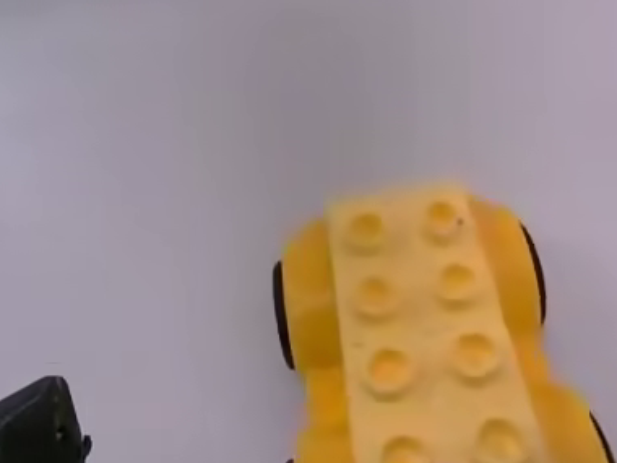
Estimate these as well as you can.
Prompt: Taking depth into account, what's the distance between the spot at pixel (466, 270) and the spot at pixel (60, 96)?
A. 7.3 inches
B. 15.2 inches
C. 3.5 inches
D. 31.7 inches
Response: A

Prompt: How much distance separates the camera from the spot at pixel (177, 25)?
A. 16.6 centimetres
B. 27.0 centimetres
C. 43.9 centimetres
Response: B

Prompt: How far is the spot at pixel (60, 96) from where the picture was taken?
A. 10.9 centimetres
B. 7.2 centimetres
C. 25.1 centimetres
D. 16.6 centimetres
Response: C

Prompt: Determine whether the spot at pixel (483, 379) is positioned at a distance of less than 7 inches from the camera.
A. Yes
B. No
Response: A

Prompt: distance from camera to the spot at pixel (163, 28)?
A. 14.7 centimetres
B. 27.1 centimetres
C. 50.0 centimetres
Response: B

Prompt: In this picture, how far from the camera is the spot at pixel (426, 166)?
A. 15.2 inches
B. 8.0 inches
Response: B

